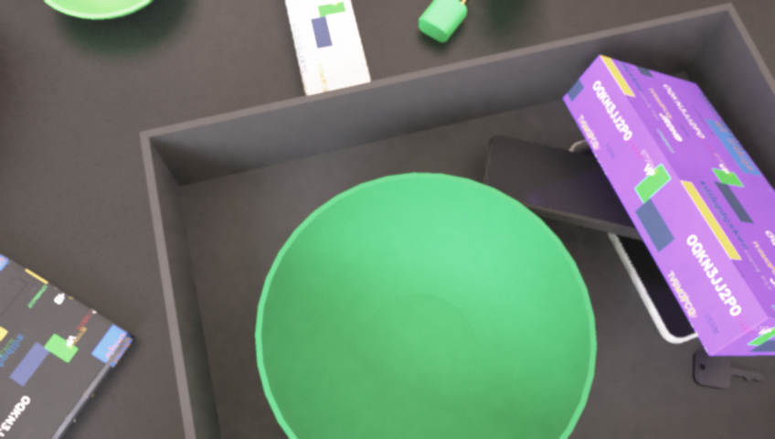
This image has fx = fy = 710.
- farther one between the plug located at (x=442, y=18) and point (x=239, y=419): plug located at (x=442, y=18)
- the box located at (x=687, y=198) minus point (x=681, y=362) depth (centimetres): -8
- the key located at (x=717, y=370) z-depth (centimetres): 45
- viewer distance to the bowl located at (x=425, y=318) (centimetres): 46
